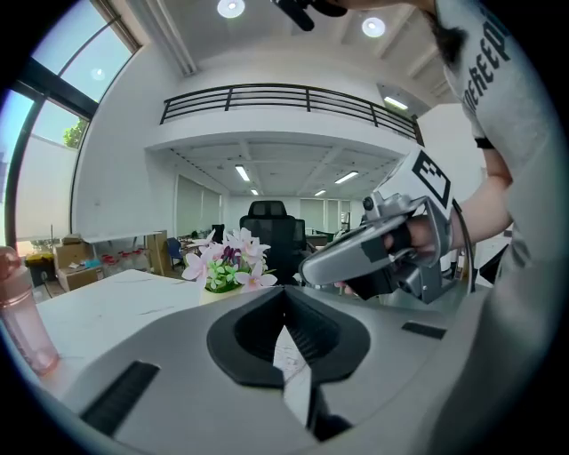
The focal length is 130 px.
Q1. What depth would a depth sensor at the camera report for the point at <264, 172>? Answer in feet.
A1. That's 12.8 ft.

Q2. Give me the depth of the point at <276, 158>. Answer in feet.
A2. Roughly 10.0 ft.

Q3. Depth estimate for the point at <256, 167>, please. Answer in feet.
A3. Somewhere near 11.6 ft.

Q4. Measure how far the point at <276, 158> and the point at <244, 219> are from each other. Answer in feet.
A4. Around 8.0 ft.

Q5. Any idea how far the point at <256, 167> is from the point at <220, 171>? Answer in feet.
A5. 4.0 ft

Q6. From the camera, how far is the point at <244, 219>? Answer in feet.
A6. Approximately 3.8 ft.

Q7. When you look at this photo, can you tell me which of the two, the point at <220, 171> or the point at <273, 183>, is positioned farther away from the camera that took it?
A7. The point at <273, 183> is more distant.

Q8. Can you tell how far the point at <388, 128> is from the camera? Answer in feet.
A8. The depth is 6.9 ft.

